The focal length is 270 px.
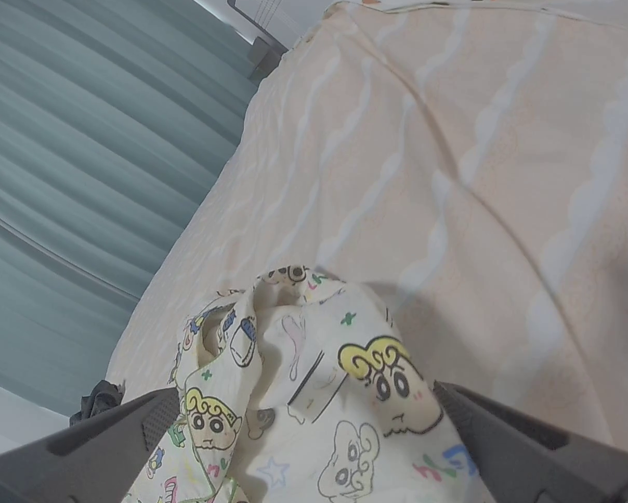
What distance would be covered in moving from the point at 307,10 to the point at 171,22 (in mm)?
982

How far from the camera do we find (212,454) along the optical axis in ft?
0.492

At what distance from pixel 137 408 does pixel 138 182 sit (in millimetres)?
1650

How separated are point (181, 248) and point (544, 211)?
3.263 ft

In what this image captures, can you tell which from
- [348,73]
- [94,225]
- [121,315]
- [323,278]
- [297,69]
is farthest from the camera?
[121,315]

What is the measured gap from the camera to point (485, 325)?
0.354 ft

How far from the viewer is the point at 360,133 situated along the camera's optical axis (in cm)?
23.5

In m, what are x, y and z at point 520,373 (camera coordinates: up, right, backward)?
(-0.047, 0.081, -0.085)

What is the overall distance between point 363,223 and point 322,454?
0.156 meters

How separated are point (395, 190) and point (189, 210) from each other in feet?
5.108

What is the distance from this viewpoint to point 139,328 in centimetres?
87.0

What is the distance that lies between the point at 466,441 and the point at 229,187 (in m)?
0.761

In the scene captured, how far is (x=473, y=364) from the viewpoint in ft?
0.347

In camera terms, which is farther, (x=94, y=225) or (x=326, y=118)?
(x=94, y=225)

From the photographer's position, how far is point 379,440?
0.096m

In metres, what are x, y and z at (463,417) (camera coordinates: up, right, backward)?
(-0.053, 0.049, -0.073)

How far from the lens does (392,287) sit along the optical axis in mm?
162

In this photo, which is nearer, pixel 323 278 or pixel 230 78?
pixel 323 278

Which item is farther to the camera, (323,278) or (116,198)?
(116,198)

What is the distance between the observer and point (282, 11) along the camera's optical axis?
0.738 m

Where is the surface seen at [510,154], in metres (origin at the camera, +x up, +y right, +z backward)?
(0.055, 0.112, -0.130)

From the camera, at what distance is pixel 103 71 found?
40.26 inches

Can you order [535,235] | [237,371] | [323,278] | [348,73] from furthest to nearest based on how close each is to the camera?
[348,73] → [323,278] → [237,371] → [535,235]
